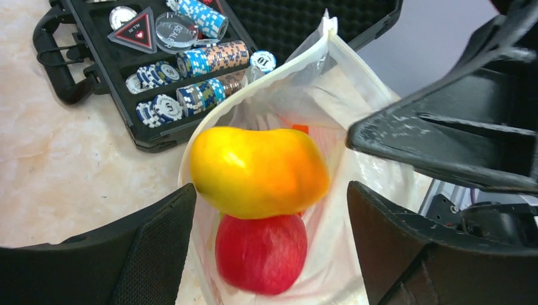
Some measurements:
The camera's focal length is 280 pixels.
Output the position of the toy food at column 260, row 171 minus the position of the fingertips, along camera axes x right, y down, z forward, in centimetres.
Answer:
(-0.7, -0.9, -0.1)
